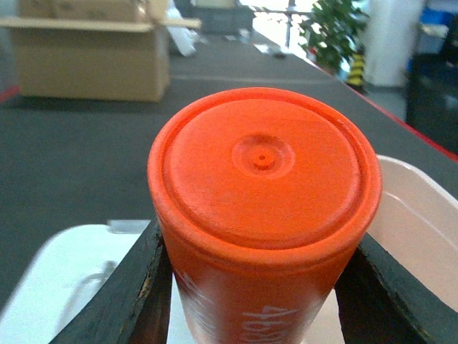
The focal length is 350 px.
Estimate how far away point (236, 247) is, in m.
0.060
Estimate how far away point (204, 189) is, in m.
0.065
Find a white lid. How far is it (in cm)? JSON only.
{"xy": [52, 278], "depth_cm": 44.0}
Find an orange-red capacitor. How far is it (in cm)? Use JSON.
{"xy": [264, 183], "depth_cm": 6.6}
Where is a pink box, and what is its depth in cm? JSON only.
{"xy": [437, 236], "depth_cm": 37.4}
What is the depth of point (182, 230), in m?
0.062
